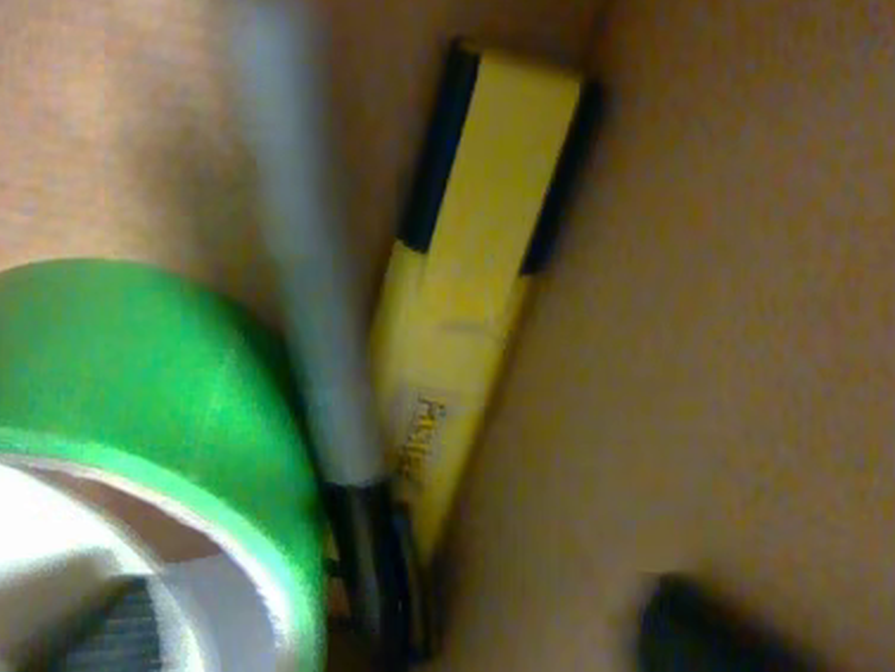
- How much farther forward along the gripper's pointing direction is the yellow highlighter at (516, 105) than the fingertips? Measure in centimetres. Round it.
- ~5 cm
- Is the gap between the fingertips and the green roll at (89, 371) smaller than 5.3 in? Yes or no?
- yes
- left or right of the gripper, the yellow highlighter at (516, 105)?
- right
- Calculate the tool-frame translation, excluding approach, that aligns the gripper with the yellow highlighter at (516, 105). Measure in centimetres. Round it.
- right 2 cm, up 5 cm
